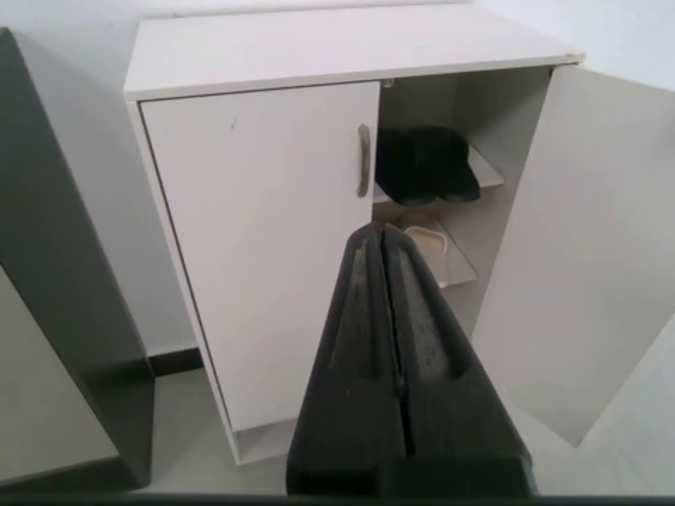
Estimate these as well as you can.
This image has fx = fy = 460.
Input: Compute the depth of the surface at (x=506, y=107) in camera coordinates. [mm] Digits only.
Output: 599
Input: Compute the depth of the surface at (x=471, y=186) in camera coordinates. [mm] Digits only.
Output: 586
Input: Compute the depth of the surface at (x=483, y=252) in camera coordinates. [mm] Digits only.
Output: 707
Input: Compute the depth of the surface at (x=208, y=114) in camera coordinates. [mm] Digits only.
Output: 414
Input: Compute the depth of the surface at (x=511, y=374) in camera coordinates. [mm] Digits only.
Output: 739
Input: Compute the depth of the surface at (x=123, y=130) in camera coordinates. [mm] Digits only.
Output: 644
